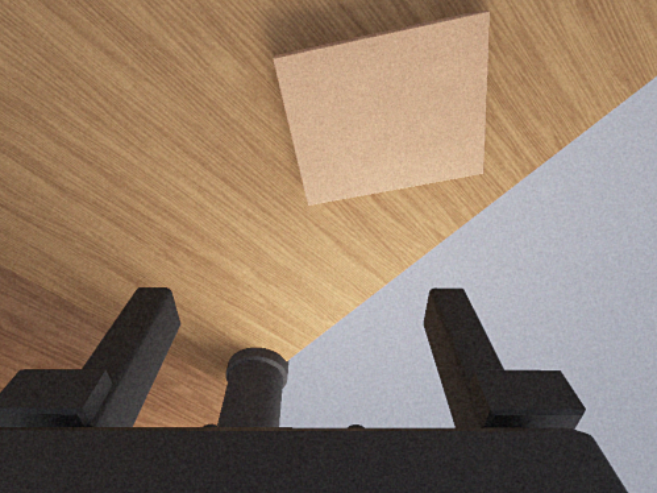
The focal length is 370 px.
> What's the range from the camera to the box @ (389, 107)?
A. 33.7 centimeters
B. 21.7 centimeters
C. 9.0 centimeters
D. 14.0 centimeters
A.
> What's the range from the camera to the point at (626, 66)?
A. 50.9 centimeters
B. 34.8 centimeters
B.
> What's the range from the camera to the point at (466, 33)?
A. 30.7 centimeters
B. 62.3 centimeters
A.
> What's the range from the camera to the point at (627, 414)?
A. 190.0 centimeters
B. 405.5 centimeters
A.
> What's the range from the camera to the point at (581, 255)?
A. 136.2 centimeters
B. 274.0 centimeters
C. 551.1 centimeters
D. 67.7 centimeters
A.
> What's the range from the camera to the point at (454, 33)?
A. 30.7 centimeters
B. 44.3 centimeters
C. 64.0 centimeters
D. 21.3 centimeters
A.
